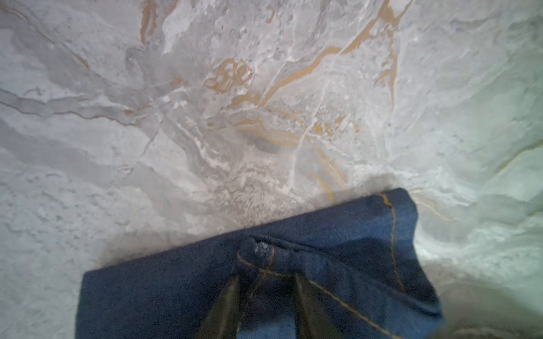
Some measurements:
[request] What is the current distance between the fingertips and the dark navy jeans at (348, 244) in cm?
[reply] 4.7 centimeters
